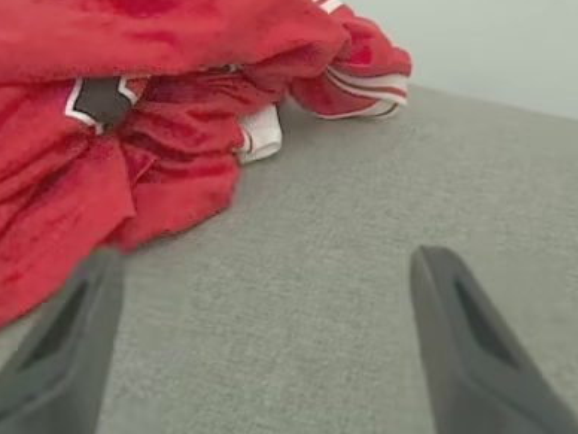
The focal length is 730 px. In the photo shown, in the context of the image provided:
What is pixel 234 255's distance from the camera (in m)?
0.302

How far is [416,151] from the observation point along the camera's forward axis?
15.75 inches

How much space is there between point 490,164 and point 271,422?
21.7 cm

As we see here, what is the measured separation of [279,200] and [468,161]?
0.115 meters

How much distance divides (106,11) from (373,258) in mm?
153

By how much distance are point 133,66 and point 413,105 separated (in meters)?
0.226

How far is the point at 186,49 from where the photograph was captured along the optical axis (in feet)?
0.988

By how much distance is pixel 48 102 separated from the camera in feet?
0.913

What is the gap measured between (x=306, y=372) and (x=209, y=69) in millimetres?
153

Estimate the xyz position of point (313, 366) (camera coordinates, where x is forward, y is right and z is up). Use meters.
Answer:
(0.254, 0.009, -0.053)

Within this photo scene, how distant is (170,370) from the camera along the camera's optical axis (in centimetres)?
24.9

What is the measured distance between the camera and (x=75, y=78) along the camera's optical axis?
0.279 m

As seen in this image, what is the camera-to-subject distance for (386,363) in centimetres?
25.8

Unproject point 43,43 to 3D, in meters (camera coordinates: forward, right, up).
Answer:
(0.271, -0.091, 0.065)

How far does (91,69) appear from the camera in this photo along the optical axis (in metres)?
0.280

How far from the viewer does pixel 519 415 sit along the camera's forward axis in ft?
0.265

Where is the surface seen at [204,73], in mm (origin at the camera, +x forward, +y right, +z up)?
(333, -38, 65)
